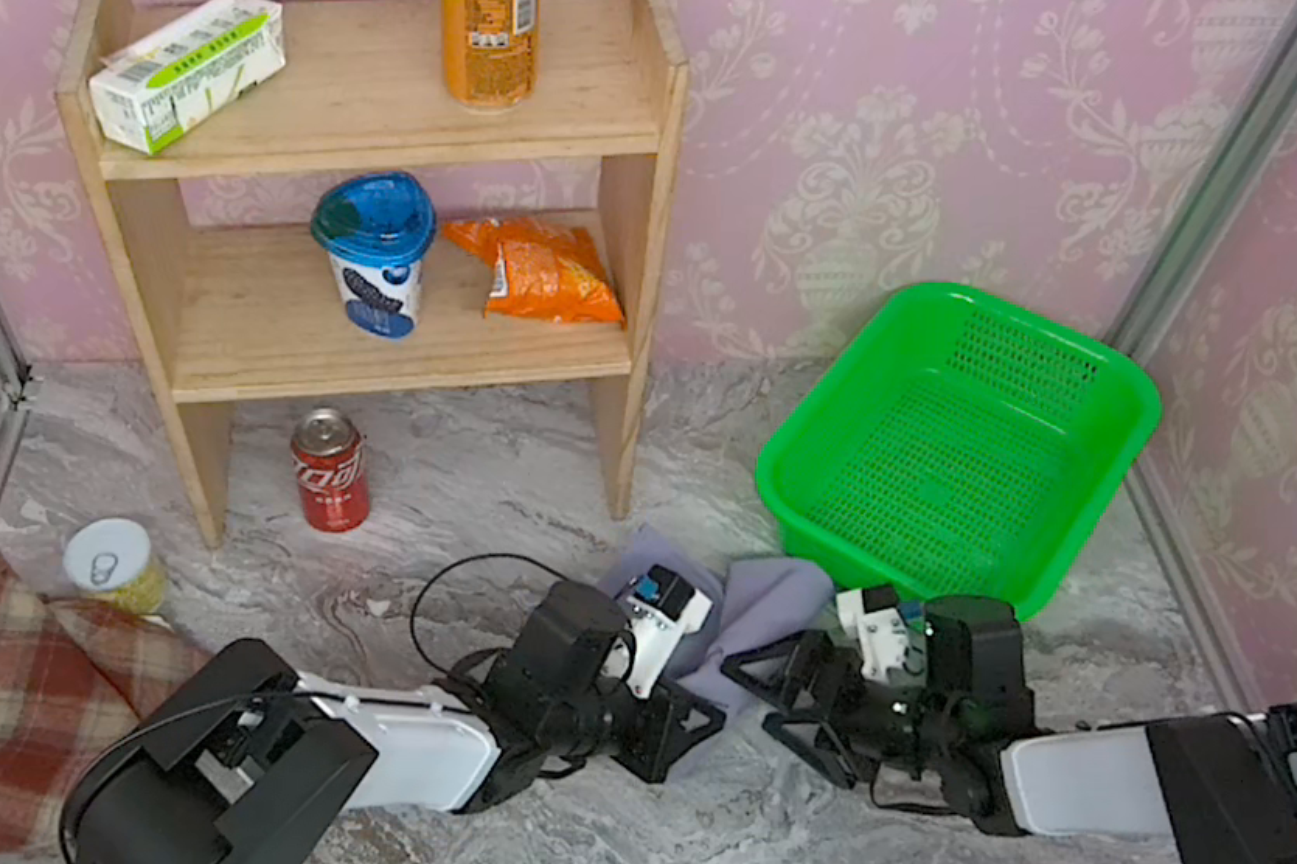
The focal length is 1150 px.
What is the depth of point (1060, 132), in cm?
104.7
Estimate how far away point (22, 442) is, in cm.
118.5
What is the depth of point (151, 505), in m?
1.12
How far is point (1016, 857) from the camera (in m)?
0.90
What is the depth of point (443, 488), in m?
1.13
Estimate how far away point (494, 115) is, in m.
0.79
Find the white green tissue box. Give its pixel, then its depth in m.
(154, 92), 0.731 m
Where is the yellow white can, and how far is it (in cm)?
(103, 557), 101.1 cm
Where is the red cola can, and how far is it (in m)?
(326, 438), 1.024 m
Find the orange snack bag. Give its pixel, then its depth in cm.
(549, 268), 92.4 cm
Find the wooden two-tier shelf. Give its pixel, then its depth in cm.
(348, 227), 89.1 cm
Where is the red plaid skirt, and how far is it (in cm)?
(5, 684), 91.2 cm
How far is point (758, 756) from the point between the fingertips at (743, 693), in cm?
5.6
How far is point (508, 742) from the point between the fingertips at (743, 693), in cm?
30.0
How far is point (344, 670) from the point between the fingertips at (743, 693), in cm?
34.0
